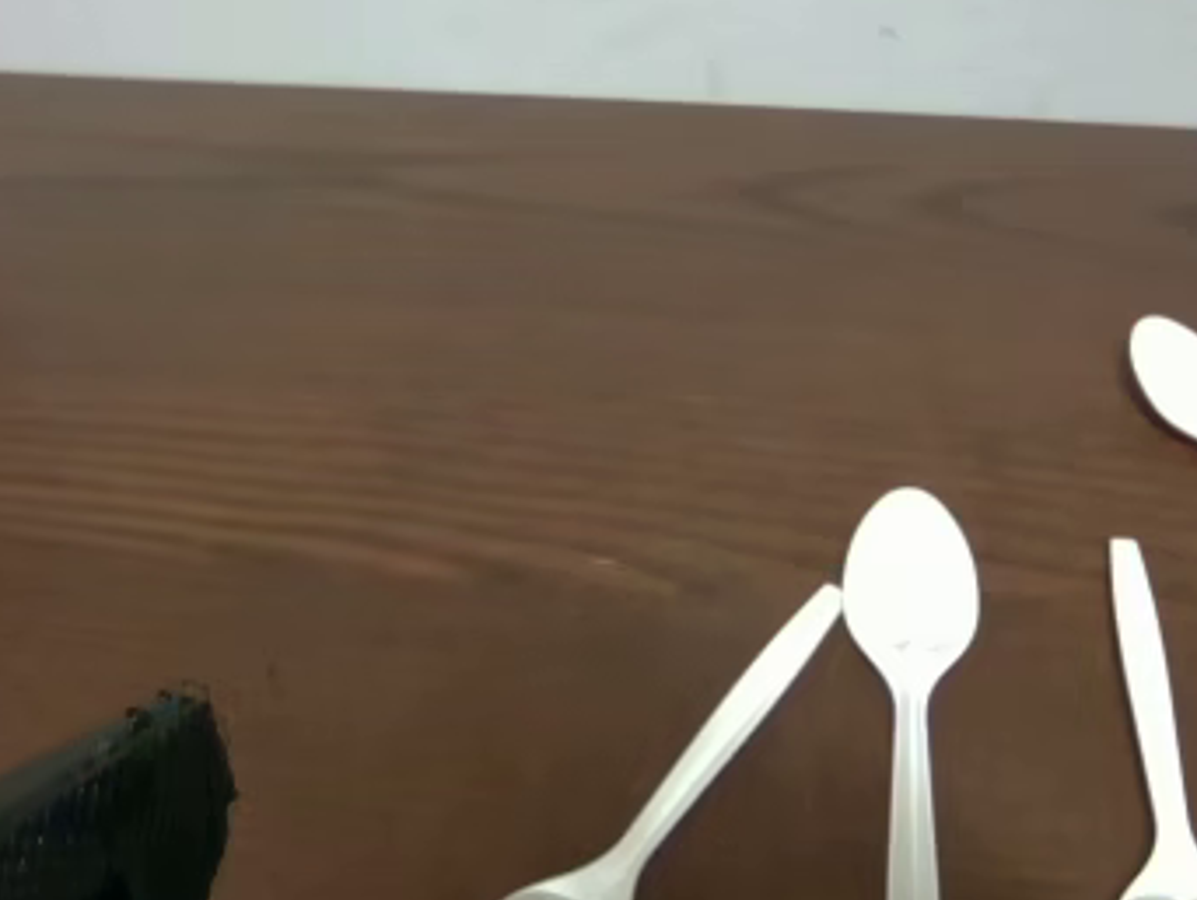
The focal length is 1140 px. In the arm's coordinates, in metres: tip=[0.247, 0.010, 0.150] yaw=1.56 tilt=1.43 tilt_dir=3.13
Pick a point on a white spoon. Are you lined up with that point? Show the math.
White spoon: pixel (1195, 386)
Going straight down, the gripper lands: below the picture
Offset right in the picture ≈ 0.160 m
Offset up in the picture ≈ 0.261 m
Picture right, in the arm's axes = (cos(yaw), sin(yaw)) = (cos(1.56), sin(1.56)) = (0.011, 1.000)
Picture up, in the arm's axes = (-sin(yaw), cos(yaw)) = (-1.000, 0.011)
Move = offset right × picture right + offset up × picture up = 0.160 × (0.011, 1.000) + 0.261 × (-1.000, 0.011) = (-0.259, 0.163) m
Goal = tip + move = (0.247, 0.010) + (-0.259, 0.163) = (-0.012, 0.173) m
Length of the move = √((-0.259)² + 0.163²) = 0.306 m
Lined up (within 0.02 m)? 0.306 ≥ 0.02, so no
